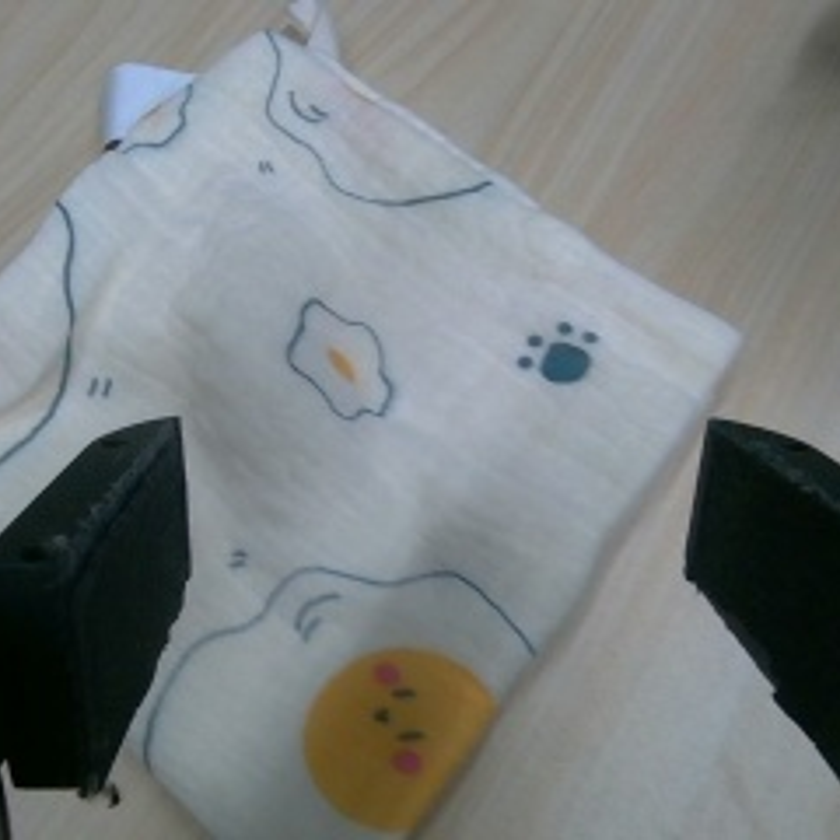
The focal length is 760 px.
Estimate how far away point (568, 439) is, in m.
0.17
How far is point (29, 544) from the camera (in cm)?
6.9
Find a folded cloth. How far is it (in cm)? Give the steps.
Location: (334, 470)
Edges: (34, 239), (547, 641)
Span in the image = sqrt((547 - 34)^2 + (641 - 239)^2) = 652 px
True span: about 13.8 cm
Depth = focal length * true span / span in the image = 760 * 13.8 / 652 = 16.1 cm
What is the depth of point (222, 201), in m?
0.18
